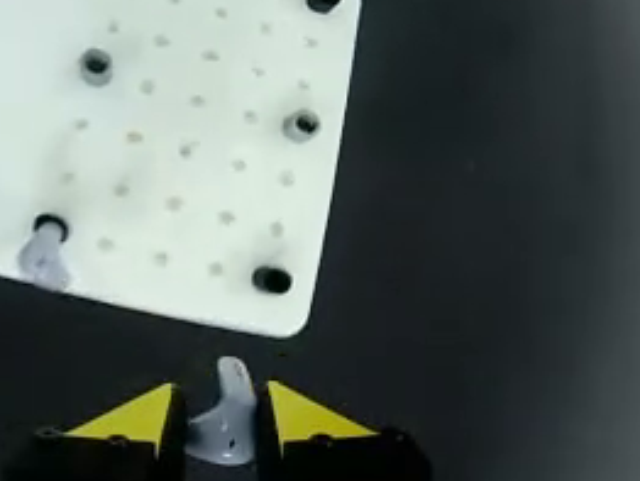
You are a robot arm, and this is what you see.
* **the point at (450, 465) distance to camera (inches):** 9.3
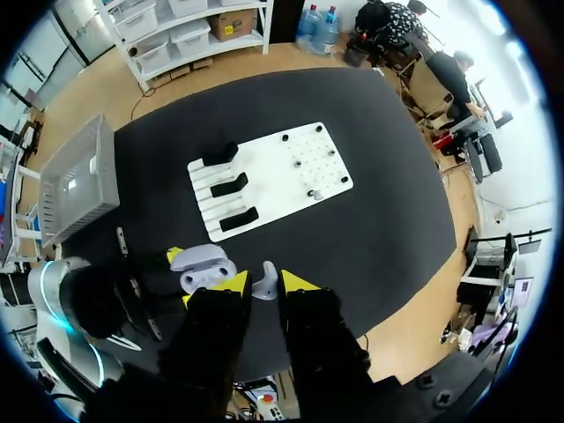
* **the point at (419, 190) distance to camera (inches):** 15.1
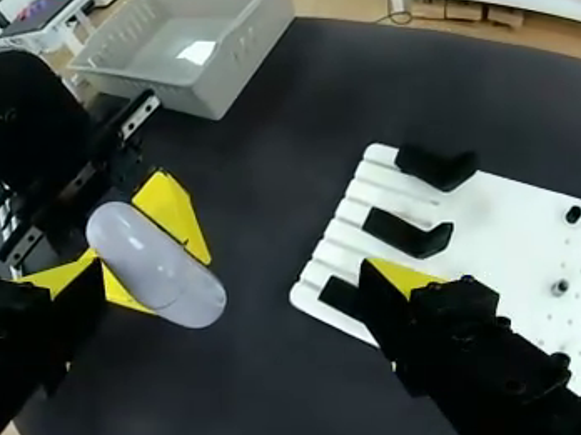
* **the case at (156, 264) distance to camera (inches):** 4.4
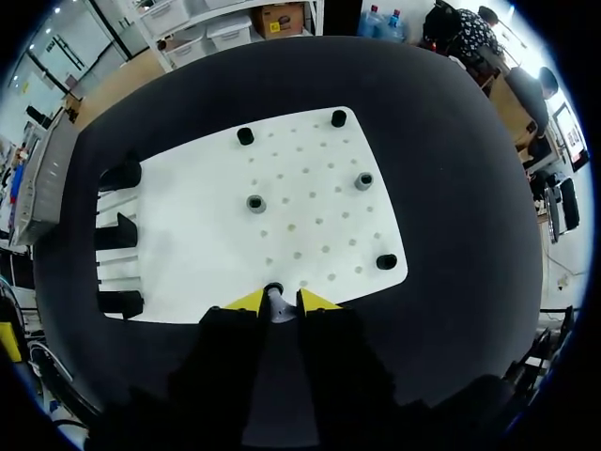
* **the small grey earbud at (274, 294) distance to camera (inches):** 4.1
